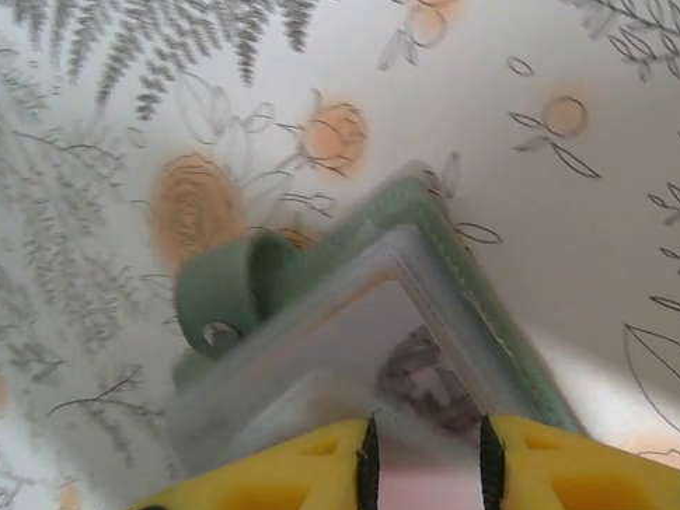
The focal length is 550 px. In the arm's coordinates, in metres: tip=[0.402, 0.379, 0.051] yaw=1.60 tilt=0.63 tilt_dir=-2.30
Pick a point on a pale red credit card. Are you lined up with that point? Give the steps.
Pale red credit card: at (422, 507)
Going straight down, the gripper lands at: (480, 402)
Offset right in the picture ≈ -0.014 m
Offset up in the picture ≈ -0.026 m
Picture right, in the arm's axes = (cos(yaw), sin(yaw)) = (cos(1.60), sin(1.60)) = (-0.029, 1.000)
Picture up, in the arm's axes = (-sin(yaw), cos(yaw)) = (-1.000, -0.029)
Move = offset right × picture right + offset up × picture up = -0.014 × (-0.029, 1.000) + (-0.026) × (-1.000, -0.029) = (0.026, -0.013) m
Goal = tip + move = (0.402, 0.379) + (0.026, -0.013) = (0.428, 0.366) m
Length of the move = √(0.026² + (-0.013)²) = 0.029 m
Lined up (within 0.02 m)? 0.029 ≥ 0.02, so no
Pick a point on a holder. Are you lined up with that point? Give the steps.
Holder: at (490, 297)
Going straight down, the gripper lands at: (480, 402)
Offset right in the picture ≈ -0.001 m
Offset up in the picture ≈ 0.020 m
Picture right, in the arm's axes = (cos(yaw), sin(yaw)) = (cos(1.60), sin(1.60)) = (-0.029, 1.000)
Picture up, in the arm's axes = (-sin(yaw), cos(yaw)) = (-1.000, -0.029)
Move = offset right × picture right + offset up × picture up = -0.001 × (-0.029, 1.000) + 0.020 × (-1.000, -0.029) = (-0.020, -0.002) m
Goal = tip + move = (0.402, 0.379) + (-0.020, -0.002) = (0.382, 0.377) m
Length of the move = √((-0.020)² + (-0.002)²) = 0.02010 m
Lined up (within 0.02 m)? 0.02010 ≥ 0.02, so no
